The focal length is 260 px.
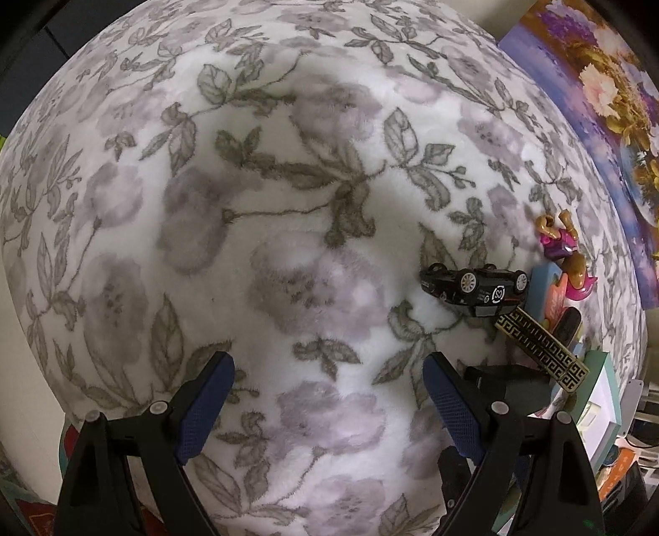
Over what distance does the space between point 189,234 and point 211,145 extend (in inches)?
2.30

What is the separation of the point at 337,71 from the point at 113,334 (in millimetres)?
238

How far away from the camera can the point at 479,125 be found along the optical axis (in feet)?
0.539

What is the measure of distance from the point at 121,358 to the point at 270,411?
0.330 feet

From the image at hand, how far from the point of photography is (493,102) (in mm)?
180

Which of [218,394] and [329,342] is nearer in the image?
[218,394]

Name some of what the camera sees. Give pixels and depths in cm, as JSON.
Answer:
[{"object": "car", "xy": [474, 285], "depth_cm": 11.4}]

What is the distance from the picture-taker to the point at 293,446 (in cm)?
12.2

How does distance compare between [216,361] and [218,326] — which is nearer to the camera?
[216,361]

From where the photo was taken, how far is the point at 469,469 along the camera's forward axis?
93 mm

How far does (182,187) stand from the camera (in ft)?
0.431

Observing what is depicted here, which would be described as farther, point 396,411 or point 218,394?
point 396,411

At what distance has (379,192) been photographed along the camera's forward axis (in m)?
0.147

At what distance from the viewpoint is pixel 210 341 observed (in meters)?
0.124

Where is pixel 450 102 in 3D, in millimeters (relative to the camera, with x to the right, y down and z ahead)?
(95, -132, 156)

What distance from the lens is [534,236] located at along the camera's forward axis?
0.164 meters

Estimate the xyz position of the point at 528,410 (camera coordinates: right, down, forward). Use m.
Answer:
(0.124, 0.085, 0.104)

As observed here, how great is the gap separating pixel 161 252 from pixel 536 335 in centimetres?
23.4
